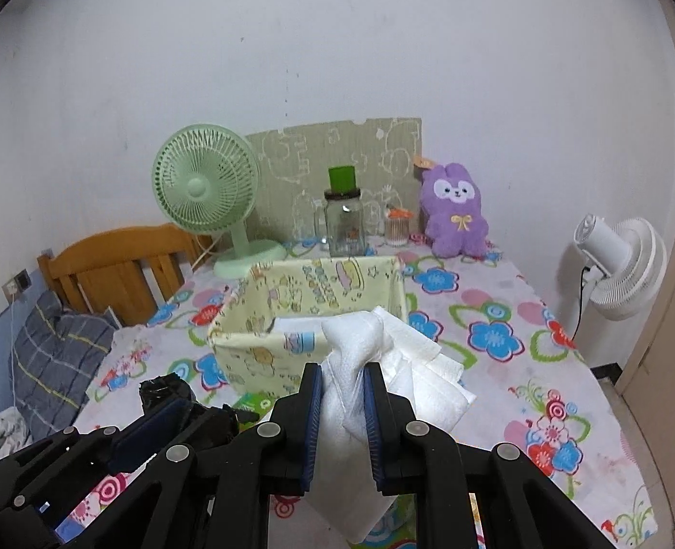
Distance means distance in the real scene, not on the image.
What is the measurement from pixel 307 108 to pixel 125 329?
28.79 inches

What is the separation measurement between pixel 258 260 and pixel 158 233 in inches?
14.05

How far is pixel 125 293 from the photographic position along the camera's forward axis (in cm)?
83.2

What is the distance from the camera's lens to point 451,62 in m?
0.506

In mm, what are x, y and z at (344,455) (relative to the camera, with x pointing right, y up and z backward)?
(2, -68, -97)

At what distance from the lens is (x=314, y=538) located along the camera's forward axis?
6.49 inches

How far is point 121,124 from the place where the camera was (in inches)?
23.48

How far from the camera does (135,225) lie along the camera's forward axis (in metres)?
0.742

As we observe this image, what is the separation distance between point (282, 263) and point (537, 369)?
0.354m

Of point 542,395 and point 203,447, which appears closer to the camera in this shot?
point 203,447

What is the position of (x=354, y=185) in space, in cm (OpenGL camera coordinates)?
(3.1, 16.9, -54.8)

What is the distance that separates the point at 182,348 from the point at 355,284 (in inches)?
10.94

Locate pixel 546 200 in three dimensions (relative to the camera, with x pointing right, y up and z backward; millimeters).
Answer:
(550, 206, -624)

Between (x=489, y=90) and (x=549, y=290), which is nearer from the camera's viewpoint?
(x=489, y=90)

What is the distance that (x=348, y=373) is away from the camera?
105 mm

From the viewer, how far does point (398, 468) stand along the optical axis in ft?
0.205

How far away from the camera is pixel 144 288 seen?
831 mm

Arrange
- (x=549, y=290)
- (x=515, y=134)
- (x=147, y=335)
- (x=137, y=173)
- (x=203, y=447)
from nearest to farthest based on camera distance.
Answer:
(x=203, y=447)
(x=147, y=335)
(x=515, y=134)
(x=137, y=173)
(x=549, y=290)

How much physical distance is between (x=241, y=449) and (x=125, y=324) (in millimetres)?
1140

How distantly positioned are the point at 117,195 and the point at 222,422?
0.903 meters

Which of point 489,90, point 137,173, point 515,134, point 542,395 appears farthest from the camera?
point 137,173

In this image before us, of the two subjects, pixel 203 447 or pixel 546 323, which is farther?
pixel 546 323

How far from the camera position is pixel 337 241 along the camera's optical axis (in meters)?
0.578
